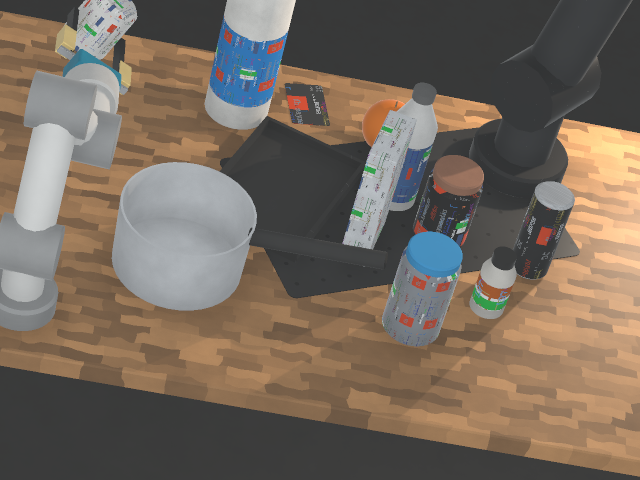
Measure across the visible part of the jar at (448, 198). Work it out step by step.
Actual size ≈ 7.0 cm
Edge pixels: (424, 190), (475, 207)
Size in pixels = √((475 - 424)² + (207 - 190)²) = 54 px
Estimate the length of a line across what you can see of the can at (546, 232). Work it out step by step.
Actual size ≈ 5.1 cm
Edge pixels: (523, 223), (560, 237)
Size in pixels = √((560 - 523)² + (237 - 223)²) = 40 px
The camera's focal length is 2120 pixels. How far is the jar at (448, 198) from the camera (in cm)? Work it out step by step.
Depth = focal length × actual size / size in pixels = 2120 × 7.0 / 54 = 274.8 cm
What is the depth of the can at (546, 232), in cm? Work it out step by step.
Depth = focal length × actual size / size in pixels = 2120 × 5.1 / 40 = 270.3 cm
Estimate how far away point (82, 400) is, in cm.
360.4
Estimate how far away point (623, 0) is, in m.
2.675
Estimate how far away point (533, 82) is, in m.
2.779
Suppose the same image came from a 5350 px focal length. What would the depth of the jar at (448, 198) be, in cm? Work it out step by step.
Depth = focal length × actual size / size in pixels = 5350 × 7.0 / 54 = 693.5 cm
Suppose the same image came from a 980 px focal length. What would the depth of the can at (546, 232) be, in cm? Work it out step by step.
Depth = focal length × actual size / size in pixels = 980 × 5.1 / 40 = 125.0 cm
